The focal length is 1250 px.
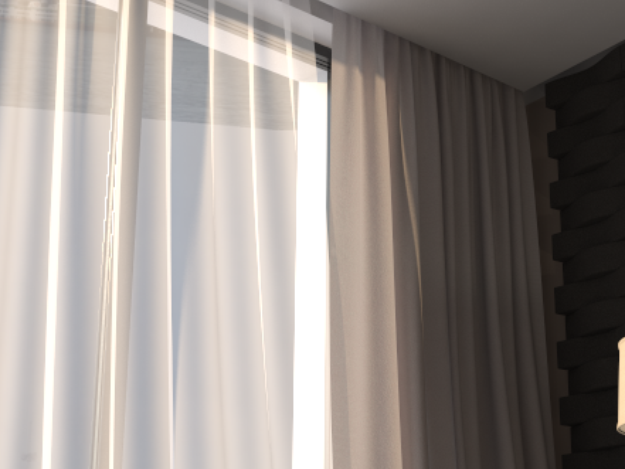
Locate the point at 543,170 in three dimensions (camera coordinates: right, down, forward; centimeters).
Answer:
(88, -24, 472)

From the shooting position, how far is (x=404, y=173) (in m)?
4.17

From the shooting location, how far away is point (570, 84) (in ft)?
15.0

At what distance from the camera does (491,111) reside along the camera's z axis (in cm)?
461

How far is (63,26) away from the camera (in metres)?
3.41

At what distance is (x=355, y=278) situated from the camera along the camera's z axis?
393 centimetres

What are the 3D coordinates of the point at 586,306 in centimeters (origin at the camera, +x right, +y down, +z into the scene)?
(95, 25, 426)

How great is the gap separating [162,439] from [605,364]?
1601mm

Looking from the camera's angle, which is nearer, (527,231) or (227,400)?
(227,400)

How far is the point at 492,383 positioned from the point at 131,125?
1501 millimetres

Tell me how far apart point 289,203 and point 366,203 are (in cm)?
34

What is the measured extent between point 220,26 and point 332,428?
1.28 metres

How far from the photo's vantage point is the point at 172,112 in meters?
3.70

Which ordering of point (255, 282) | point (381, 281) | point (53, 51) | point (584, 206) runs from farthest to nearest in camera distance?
point (584, 206) > point (381, 281) > point (255, 282) > point (53, 51)

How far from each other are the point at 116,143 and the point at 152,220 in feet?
0.75

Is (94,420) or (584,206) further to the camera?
(584,206)

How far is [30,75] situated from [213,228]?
659 millimetres

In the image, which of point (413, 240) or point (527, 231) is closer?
point (413, 240)

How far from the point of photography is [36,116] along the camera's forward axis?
334 centimetres

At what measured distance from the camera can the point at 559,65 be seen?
4.53 meters

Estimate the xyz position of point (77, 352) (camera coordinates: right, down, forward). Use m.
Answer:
(-0.60, 0.30, 3.27)

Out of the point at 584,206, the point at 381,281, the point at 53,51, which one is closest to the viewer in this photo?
the point at 53,51

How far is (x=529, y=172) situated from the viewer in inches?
183
